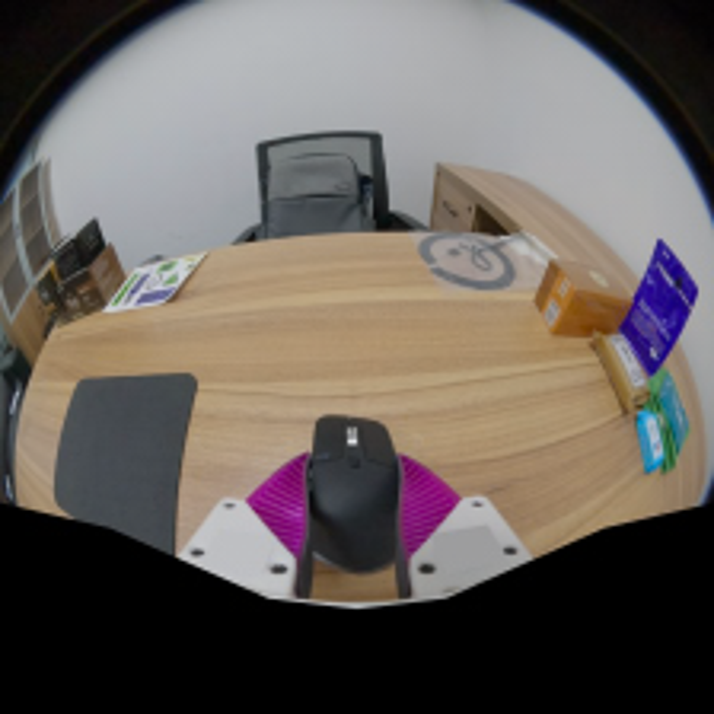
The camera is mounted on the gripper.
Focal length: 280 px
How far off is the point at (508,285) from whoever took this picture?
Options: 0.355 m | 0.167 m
0.355 m

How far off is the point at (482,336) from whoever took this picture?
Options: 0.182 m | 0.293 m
0.293 m

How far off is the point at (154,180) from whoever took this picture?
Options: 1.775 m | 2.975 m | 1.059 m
1.059 m

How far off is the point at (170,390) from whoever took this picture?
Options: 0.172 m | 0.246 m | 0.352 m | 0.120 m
0.246 m

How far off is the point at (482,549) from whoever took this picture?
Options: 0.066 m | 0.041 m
0.066 m

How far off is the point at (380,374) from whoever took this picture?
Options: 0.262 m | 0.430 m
0.262 m

